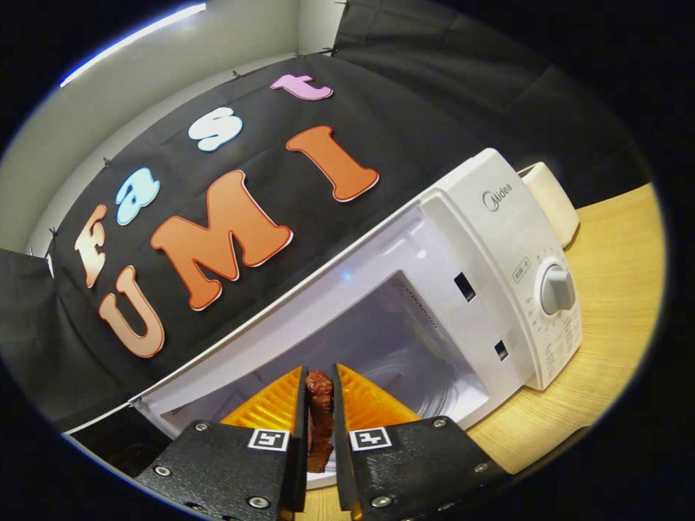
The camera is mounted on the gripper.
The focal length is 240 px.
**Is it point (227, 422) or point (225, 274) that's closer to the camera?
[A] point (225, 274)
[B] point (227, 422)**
B

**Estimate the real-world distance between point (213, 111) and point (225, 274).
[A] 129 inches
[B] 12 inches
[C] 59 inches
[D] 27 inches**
D

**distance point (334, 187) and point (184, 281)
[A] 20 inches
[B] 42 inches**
A

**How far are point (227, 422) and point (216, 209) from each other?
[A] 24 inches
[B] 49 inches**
A

